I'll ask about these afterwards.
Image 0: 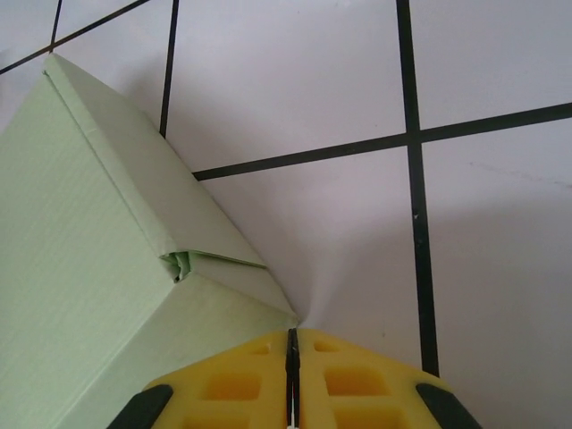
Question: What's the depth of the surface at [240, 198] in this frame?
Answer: 12.4 cm

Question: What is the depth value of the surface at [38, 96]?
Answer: 12.4 cm

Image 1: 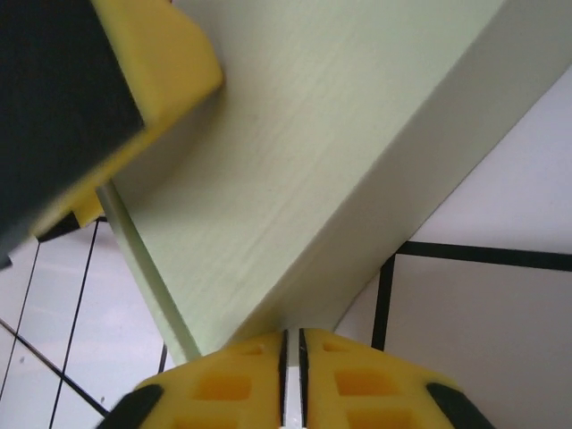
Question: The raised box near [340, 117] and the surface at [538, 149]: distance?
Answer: 5.2 cm

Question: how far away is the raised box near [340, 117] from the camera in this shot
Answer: 7.5 cm

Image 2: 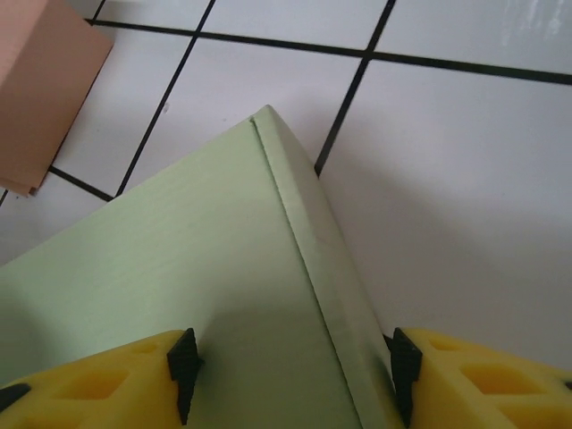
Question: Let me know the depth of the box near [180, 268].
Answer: 10.6 cm

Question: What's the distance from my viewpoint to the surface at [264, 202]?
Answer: 9.9 cm

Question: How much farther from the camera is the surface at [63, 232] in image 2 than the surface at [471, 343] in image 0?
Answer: 4.7 cm

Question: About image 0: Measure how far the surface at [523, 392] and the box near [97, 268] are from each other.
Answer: 10.6 cm

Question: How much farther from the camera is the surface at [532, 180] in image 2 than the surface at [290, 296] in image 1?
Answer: 2.4 cm

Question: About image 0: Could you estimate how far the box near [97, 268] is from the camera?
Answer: 9.2 cm

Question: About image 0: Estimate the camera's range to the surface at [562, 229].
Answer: 8.1 cm

